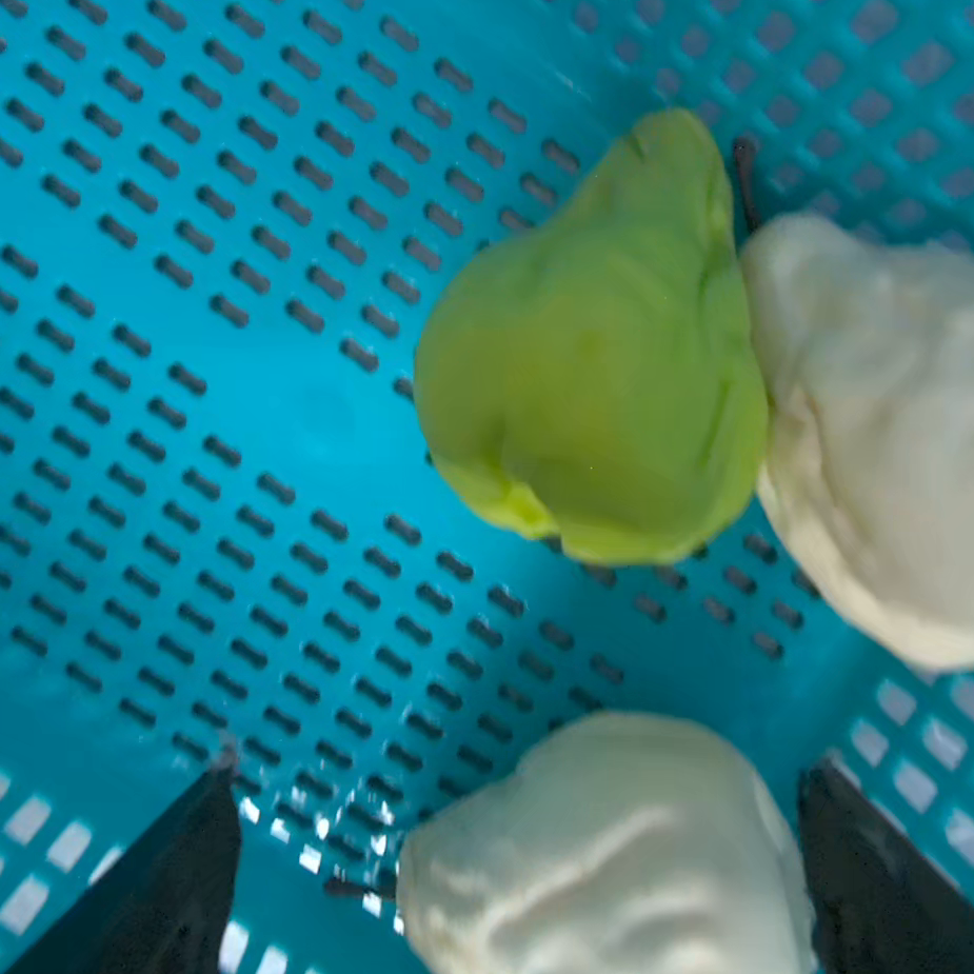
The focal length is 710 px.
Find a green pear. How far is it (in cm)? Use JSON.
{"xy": [596, 360], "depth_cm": 10.7}
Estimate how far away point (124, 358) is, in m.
0.17
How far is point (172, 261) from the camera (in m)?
0.17
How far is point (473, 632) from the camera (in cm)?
17.8
